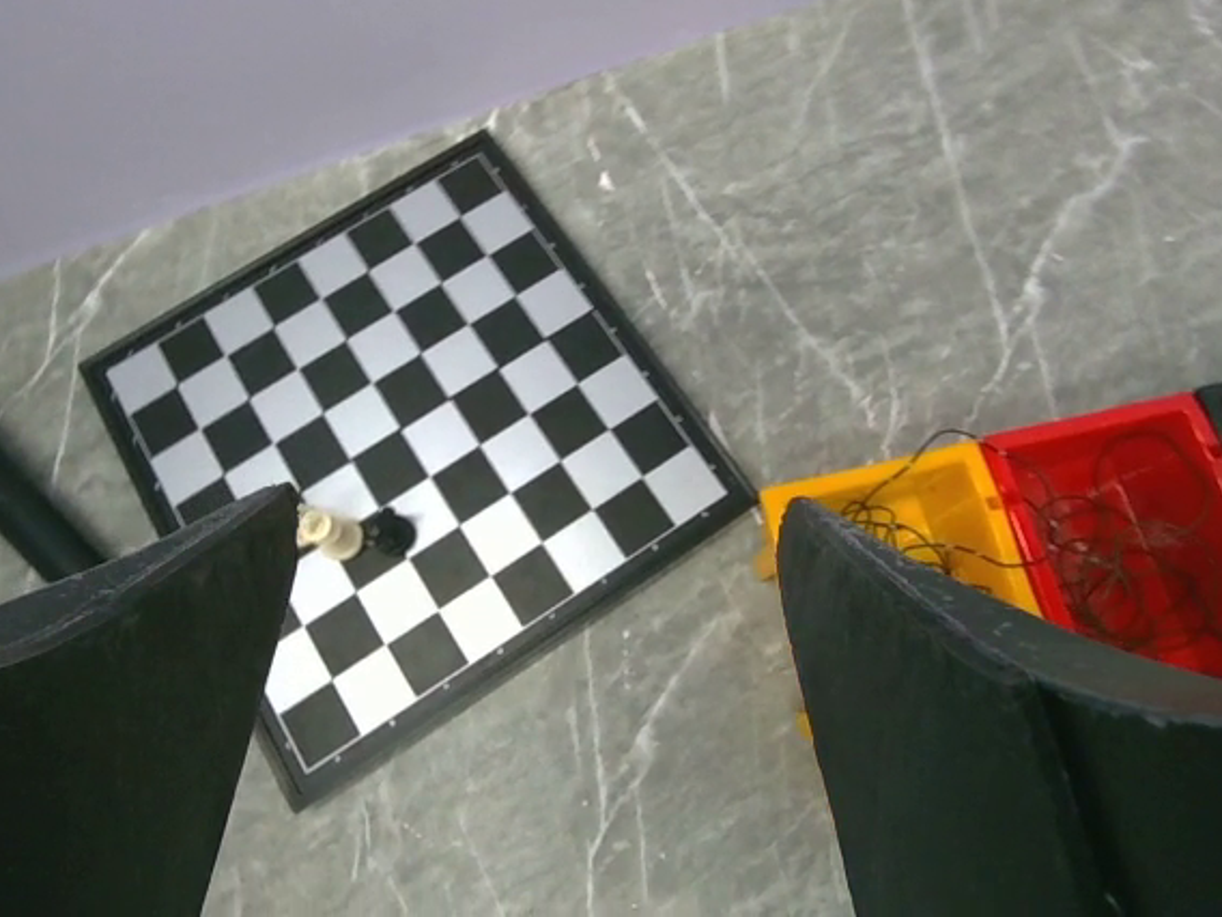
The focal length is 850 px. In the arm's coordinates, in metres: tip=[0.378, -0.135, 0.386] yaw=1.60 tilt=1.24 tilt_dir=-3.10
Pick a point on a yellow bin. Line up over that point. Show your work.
Yellow bin: pixel (947, 498)
Where the gripper would land: (585, 655)
Offset right in the image ≈ 0.205 m
Offset up in the image ≈ 0.084 m
Image right, in the arm's axes = (cos(yaw), sin(yaw)) = (cos(1.60), sin(1.60)) = (-0.029, 1.000)
Image up, in the arm's axes = (-sin(yaw), cos(yaw)) = (-1.000, -0.029)
Move = offset right × image right + offset up × image up = 0.205 × (-0.029, 1.000) + 0.084 × (-1.000, -0.029) = (-0.090, 0.203) m
New position = tip + move = (0.378, -0.135) + (-0.090, 0.203) = (0.288, 0.068) m
Distance to move = √((-0.090)² + 0.203²) = 0.222 m
Already lined up (within 0.02 m)? 0.222 ≥ 0.02, so no
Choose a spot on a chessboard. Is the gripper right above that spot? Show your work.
Chessboard: pixel (427, 358)
Where the gripper would land: (585, 655)
Offset right in the image ≈ -0.102 m
Offset up in the image ≈ 0.178 m
Image right, in the arm's axes = (cos(yaw), sin(yaw)) = (cos(1.60), sin(1.60)) = (-0.029, 1.000)
Image up, in the arm's axes = (-sin(yaw), cos(yaw)) = (-1.000, -0.029)
Move = offset right × image right + offset up × image up = -0.102 × (-0.029, 1.000) + 0.178 × (-1.000, -0.029) = (-0.175, -0.107) m
New position = tip + move = (0.378, -0.135) + (-0.175, -0.107) = (0.203, -0.242) m
Distance to move = √((-0.175)² + (-0.107)²) = 0.205 m
Lined up (within 0.02 m)? 0.205 ≥ 0.02, so no
